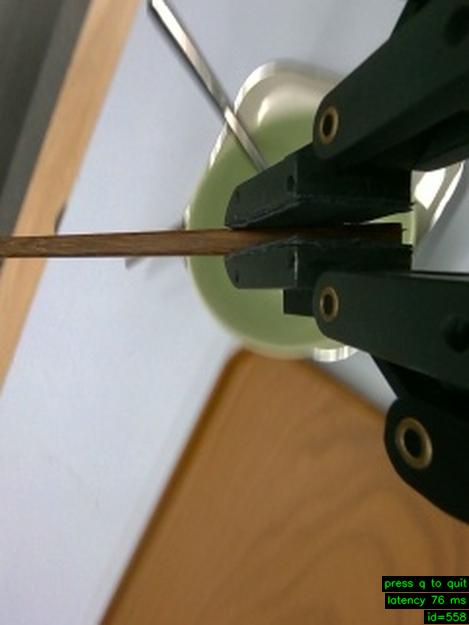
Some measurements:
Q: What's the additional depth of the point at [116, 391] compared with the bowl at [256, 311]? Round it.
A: roughly 12cm
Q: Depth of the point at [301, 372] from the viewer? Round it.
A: roughly 27cm
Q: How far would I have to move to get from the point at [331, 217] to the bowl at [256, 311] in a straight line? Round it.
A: roughly 15cm
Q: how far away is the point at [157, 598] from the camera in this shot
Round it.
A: roughly 34cm
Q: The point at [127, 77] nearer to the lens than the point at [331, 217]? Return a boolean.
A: false
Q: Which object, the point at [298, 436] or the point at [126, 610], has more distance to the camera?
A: the point at [126, 610]
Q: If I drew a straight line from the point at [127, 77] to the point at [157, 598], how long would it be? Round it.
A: roughly 42cm
